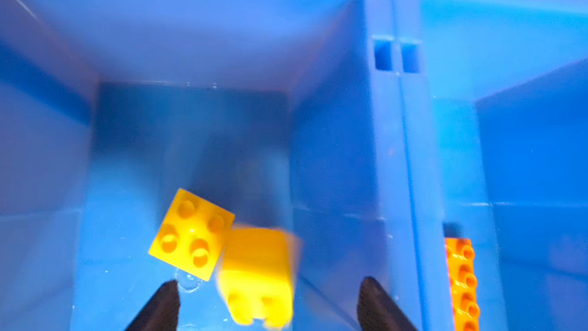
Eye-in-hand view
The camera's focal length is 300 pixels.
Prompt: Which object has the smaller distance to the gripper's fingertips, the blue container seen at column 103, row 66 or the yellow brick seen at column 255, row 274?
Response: the yellow brick

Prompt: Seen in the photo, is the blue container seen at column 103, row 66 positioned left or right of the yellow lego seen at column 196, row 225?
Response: left

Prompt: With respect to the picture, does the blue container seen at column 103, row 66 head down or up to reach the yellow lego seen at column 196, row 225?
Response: down

